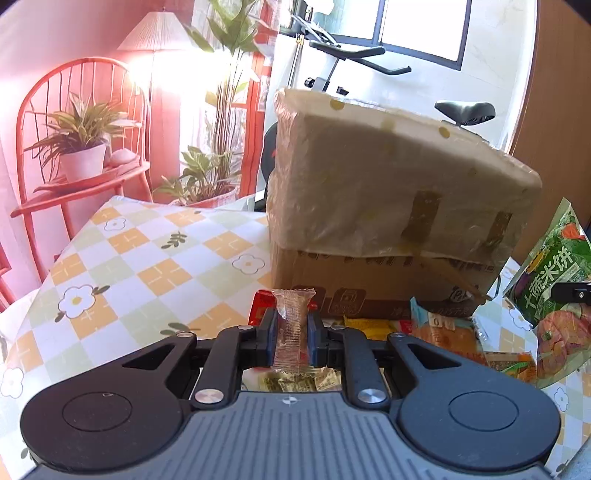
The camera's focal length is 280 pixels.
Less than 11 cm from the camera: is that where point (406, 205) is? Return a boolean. False
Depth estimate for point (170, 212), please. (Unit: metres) 0.450 m.
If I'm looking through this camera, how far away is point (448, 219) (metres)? 0.229 m.
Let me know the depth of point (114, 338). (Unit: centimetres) 23.6 cm.
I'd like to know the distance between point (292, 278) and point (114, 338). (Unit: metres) 0.199 m.
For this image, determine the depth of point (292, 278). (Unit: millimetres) 266 mm.
